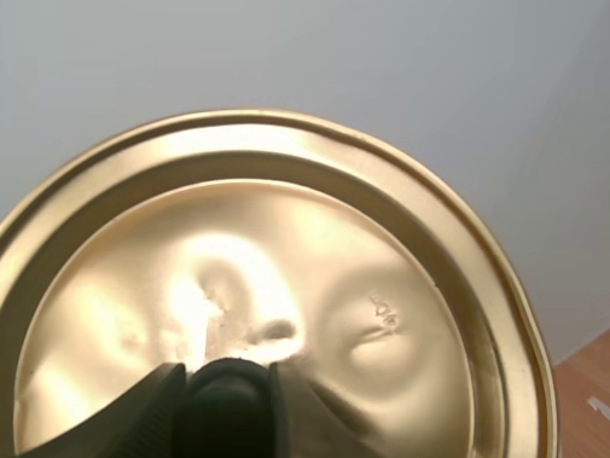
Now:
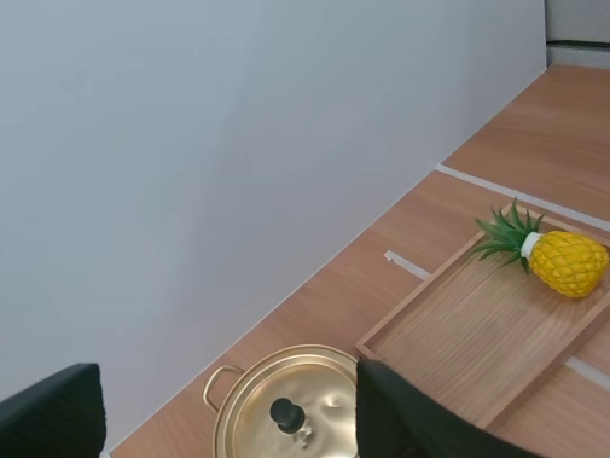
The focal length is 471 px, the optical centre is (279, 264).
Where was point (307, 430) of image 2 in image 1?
out of view
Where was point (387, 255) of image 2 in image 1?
[591, 402]
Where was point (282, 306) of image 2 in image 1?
hidden
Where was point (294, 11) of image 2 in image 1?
[541, 162]
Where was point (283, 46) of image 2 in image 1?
[522, 196]
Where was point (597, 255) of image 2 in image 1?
out of view
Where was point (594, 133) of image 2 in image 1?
out of view
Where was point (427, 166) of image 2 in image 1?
out of view
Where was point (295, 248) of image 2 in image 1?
hidden
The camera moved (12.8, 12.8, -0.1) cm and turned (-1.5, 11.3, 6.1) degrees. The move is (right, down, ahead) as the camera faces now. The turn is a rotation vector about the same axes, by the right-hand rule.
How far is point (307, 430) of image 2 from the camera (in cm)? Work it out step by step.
In image 1: out of view, so can't triangulate
Depth by eye ≈ 42.4 cm
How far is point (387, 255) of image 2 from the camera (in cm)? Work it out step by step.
In image 1: (591, 402)
Lens distortion: small
Corrected for the turn = (591, 402) rotated by (1.5, -11.3, -6.1) degrees = (481, 350)
Shift in y = 350 - 255 = 95 px
Pixels from centre = 350 - 264 = 86 px
Depth = (focal length * move down - pixels from centre * move ahead) / shift = (471 * 12.8 - 86 * (-0.1)) / 95 = (6028.8 - (-8.6)) / 95 = 6037.4 / 95 = 63.6 cm
